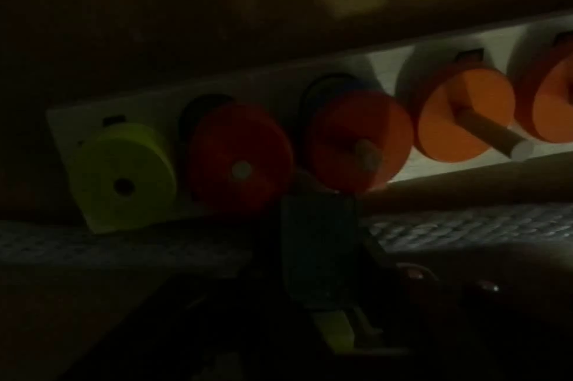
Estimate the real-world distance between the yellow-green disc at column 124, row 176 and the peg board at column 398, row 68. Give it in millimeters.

That's roughly 105mm.

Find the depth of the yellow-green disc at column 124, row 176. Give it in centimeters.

Somewhere near 14.6cm.

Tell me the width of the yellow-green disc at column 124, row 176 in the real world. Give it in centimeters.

3.6cm, roughly.

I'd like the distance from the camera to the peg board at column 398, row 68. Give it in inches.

The depth is 6.1in.

